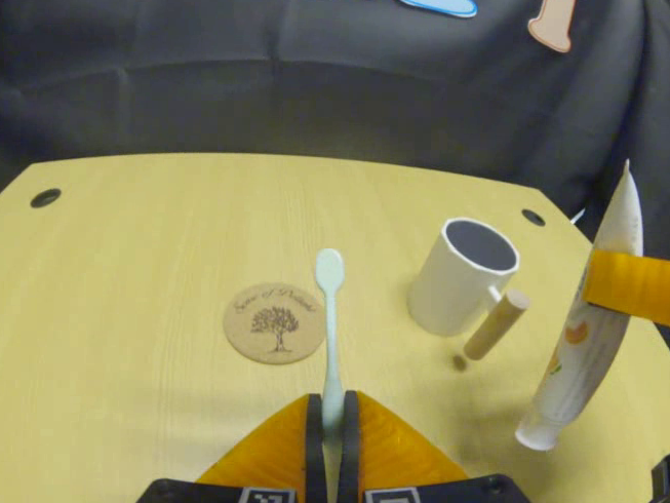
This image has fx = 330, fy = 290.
Q: Teleop here, how wide is the small round coaster so I can set the jaws, in centimeters?
A: 9.6
Q: What's the spatial distance between the white cup near (471, 265) and the small round coaster near (275, 319), in centimeters?
A: 18.5
Q: How far away from the viewer does the white cup sit, in centimeters?
A: 26.3
